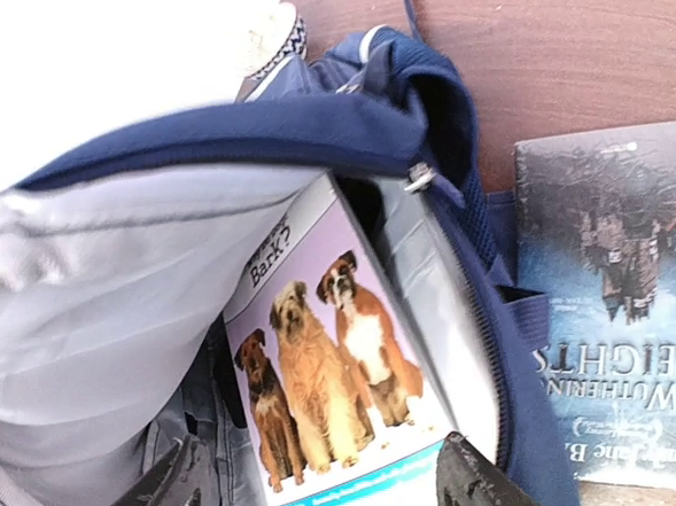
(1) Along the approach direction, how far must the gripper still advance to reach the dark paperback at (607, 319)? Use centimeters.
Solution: About 8.3 centimeters, forward only.
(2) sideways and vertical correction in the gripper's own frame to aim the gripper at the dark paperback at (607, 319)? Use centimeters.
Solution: Go 16.5 centimeters right and 2.1 centimeters down.
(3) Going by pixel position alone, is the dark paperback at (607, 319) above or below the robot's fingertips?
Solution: In the picture, the dark paperback at (607, 319) is above the robot's fingertips.
